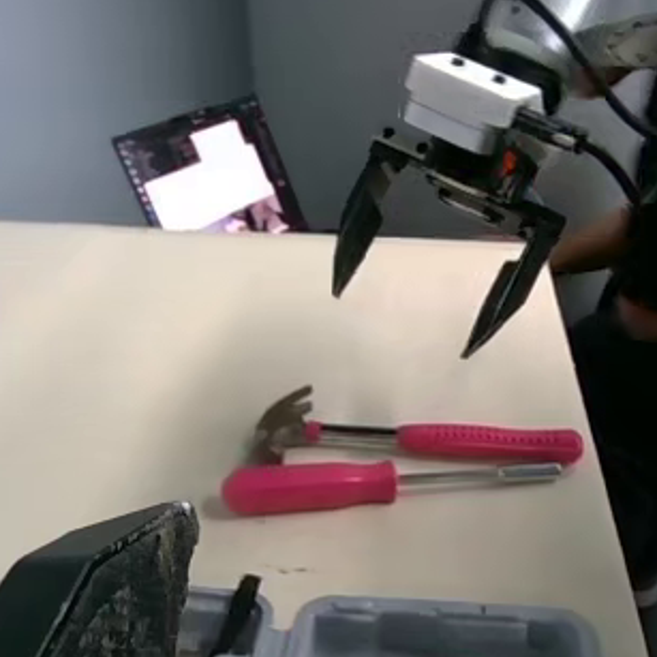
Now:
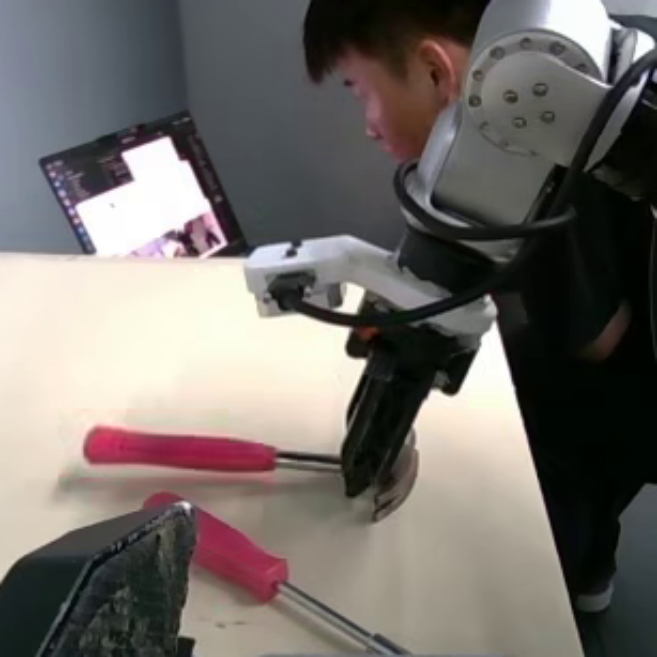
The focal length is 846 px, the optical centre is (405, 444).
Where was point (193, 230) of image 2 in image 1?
[257, 211]
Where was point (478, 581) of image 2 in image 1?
[534, 541]
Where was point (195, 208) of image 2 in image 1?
[259, 191]
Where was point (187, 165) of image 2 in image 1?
[252, 149]
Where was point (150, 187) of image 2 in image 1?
[216, 168]
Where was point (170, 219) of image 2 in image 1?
[234, 201]
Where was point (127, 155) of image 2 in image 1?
[195, 136]
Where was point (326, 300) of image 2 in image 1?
moved
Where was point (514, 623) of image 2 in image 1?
[570, 582]
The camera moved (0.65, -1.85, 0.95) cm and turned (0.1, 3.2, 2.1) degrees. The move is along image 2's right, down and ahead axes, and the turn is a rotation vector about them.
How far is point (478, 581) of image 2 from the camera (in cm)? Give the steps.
In image 1: (534, 541)
Lens distortion: small
With the camera's turn undone = (534, 541) rotated by (-0.1, -3.2, -2.1) degrees = (490, 538)
Disparity in y = 538 − 581 = -43 px
Pixels from centre = 538 − 444 = 94 px
Depth = (focal length × move down − pixels from centre × move ahead) / disparity = (846 × (-1.85) − 94 × 0.95) / (-43) = (-1565.1 − 89.3) / (-43) = -1654.4 / (-43) = 38.5 cm
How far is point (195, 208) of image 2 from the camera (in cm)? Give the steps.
In image 1: (259, 191)
Lens distortion: small
With the camera's turn undone = (259, 191) rotated by (-0.1, -3.2, -2.1) degrees = (201, 196)
Disparity in y = 196 − 208 = -12 px
Pixels from centre = 196 − 444 = -248 px
Depth = (focal length × move down − pixels from centre × move ahead) / disparity = (846 × (-1.85) − (-248) × 0.95) / (-12) = (-1565.1 − (-235.6)) / (-12) = -1329.5 / (-12) = 110.8 cm
